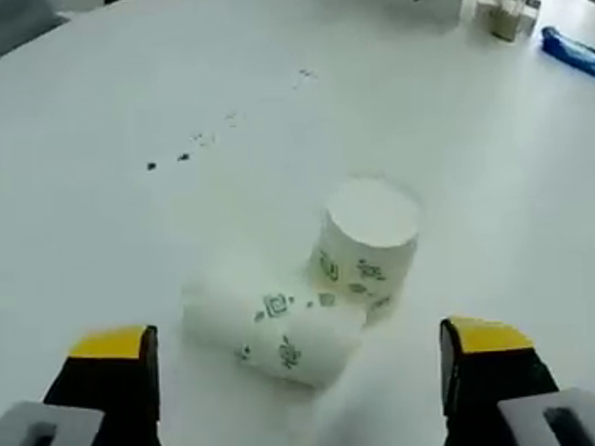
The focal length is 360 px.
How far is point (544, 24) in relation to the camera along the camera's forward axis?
2.119 feet

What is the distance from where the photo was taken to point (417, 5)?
2.020ft

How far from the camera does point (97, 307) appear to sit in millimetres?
235

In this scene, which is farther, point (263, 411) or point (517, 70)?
point (517, 70)

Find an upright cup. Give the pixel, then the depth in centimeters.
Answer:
(365, 245), 17.7 centimeters

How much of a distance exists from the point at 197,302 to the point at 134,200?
0.534 ft

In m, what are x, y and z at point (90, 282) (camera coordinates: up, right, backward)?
(-0.053, -0.162, -0.247)

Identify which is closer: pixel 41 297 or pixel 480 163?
pixel 41 297

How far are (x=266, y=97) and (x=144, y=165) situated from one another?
162 millimetres

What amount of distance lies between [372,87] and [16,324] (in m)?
0.46

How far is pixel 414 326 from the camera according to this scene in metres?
0.23

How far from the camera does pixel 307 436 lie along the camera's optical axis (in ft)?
0.63

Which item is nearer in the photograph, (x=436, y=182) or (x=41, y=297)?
(x=41, y=297)

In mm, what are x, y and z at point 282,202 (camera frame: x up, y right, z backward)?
(17, -13, -301)

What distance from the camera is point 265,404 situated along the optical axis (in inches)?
8.02

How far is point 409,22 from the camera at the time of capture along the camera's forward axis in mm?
556

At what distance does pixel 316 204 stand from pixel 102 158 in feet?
0.74

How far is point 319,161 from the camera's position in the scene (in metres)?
0.33
